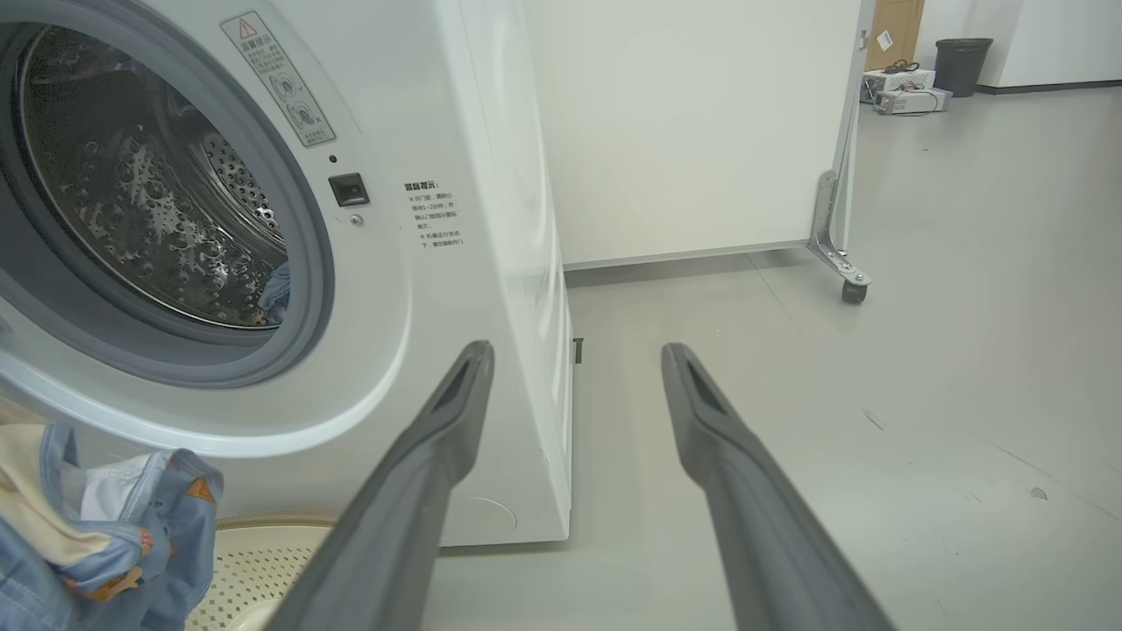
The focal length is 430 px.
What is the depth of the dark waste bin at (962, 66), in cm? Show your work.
Physical size ~ 28.5 cm
Edges: (961, 97), (964, 38)
Size in the image = sqrt((964 - 961)**2 + (97 - 38)**2) = 59 px
Depth = focal length * physical size / size in the image = 430 * 28.5 / 59 = 207.7 cm
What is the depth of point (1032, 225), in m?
1.051
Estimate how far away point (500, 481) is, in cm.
45.7
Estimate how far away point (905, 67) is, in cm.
220.8
